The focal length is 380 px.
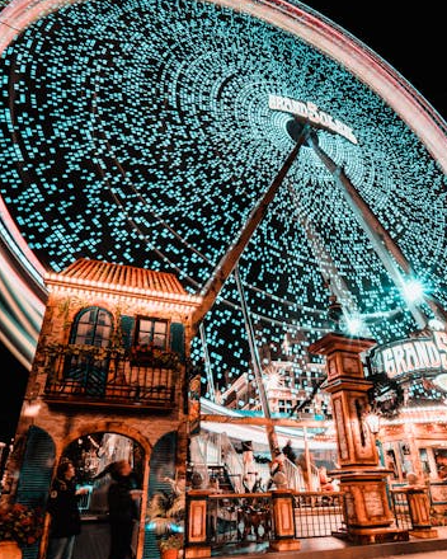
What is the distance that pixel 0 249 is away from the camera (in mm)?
12530

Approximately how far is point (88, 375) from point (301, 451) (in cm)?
2330

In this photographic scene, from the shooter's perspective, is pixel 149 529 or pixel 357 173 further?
pixel 357 173

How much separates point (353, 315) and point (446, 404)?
7.57 metres

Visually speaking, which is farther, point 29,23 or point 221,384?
point 221,384

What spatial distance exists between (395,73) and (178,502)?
24.1m

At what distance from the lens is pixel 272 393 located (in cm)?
4026

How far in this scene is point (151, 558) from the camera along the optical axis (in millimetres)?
8225

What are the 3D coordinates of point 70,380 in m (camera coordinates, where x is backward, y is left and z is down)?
(-9.61, 3.78, 2.53)

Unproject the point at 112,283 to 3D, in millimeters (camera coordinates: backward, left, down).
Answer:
(-11088, 3133, 158)

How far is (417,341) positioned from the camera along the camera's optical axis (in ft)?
36.5

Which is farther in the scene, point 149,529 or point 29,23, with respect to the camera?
point 29,23

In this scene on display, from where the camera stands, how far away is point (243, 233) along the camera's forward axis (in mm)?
15594

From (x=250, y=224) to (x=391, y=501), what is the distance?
442 inches

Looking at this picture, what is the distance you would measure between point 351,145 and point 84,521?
23962mm

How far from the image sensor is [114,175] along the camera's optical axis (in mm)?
16831

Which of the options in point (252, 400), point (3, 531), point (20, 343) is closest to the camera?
point (3, 531)

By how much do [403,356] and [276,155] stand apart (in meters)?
13.6

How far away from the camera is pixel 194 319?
41.7 feet

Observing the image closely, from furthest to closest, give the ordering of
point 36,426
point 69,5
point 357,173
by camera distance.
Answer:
point 357,173 > point 69,5 > point 36,426

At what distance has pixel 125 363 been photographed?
10.2 metres

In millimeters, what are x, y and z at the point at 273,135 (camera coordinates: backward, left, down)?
(-20770, -2709, -7602)

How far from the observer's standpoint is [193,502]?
852cm
